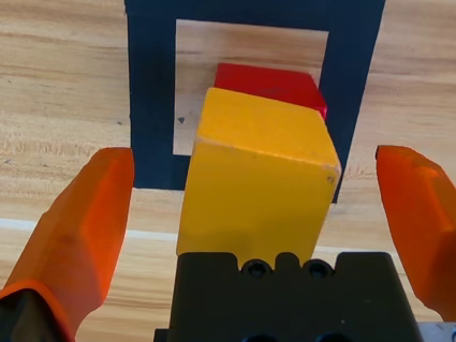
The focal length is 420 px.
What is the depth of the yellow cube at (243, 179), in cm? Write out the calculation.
Actual size ≈ 3.8 cm
Endpoints: (189, 169), (331, 197)
Size in pixels = √((331 - 189)² + (197 - 169)²) = 145 px
Distance from the camera = focal length × actual size / size in pixels = 420 × 3.8 / 145 = 11.0 cm
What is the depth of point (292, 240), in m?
0.115
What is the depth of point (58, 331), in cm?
8.8
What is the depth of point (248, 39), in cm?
17.3
